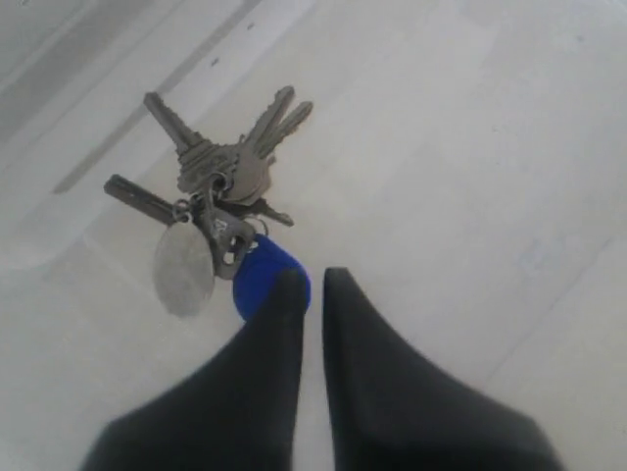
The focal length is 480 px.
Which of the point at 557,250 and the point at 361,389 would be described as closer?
the point at 361,389

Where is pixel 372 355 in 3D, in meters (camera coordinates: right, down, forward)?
(0.010, 0.024, 0.083)

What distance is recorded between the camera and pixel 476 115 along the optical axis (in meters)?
0.286

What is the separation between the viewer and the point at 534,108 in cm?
28.6

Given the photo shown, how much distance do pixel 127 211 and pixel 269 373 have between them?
21.7 centimetres

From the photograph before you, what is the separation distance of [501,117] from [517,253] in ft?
0.263

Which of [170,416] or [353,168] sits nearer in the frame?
[170,416]

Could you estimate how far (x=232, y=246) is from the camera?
178 millimetres

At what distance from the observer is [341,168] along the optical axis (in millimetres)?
283

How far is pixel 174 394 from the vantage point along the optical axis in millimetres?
72

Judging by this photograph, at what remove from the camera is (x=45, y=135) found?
0.942 feet

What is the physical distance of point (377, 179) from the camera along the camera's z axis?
0.926 ft

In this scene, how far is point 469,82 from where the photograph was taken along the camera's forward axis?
0.289 m

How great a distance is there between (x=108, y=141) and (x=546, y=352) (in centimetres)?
27.8

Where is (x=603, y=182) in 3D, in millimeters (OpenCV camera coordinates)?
(169, -18, 281)

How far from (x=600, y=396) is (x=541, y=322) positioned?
5.0 centimetres

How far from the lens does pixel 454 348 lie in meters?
0.271

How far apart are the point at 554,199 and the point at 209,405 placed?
0.870ft

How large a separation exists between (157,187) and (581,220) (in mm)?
245

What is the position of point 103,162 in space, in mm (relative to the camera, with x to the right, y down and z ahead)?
(-122, -30, 285)
